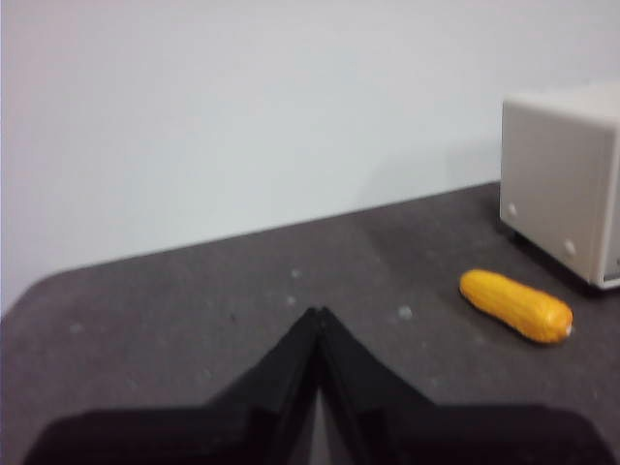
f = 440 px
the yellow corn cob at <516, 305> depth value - 43.9 centimeters
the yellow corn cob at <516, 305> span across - 4.4 centimeters
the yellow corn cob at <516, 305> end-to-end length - 12.8 centimeters
